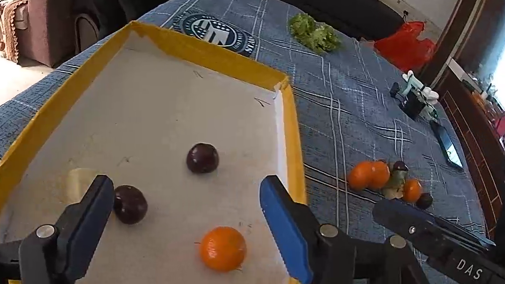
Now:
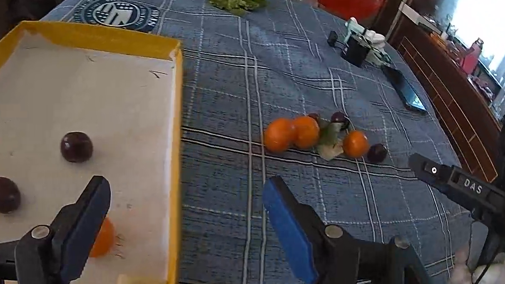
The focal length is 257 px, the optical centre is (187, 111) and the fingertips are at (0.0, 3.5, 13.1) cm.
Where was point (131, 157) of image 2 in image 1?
[246, 178]
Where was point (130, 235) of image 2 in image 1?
[251, 253]
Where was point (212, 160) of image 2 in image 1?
[310, 191]
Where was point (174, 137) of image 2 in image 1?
[293, 165]
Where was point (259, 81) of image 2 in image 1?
[342, 124]
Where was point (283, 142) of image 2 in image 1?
[364, 182]
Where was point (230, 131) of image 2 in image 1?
[322, 166]
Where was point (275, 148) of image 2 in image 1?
[357, 187]
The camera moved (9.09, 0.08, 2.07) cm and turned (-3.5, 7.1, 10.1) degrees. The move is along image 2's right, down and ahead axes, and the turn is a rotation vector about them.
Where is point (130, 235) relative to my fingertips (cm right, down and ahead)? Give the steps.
Match in image 1: (251, 253)
Lens distortion: too large to triangulate
Estimated depth: about 17.9 cm
Right of the camera: about -4.4 cm
Down from the camera: about 9.7 cm
Offset = (right, down, depth) - fingertips = (-4.4, 9.7, 17.9) - (0.0, 3.5, 13.1) = (-4.4, 6.2, 4.8) cm
Between the fingers? no
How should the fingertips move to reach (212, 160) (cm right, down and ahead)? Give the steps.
Match in image 1: (310, 191)
Lens distortion: too large to triangulate
Estimated depth: about 24.8 cm
Right of the camera: about 2.4 cm
Down from the camera: about 4.9 cm
Offset = (right, down, depth) - fingertips = (2.4, 4.9, 24.8) - (0.0, 3.5, 13.1) = (2.4, 1.4, 11.7) cm
Between the fingers? no
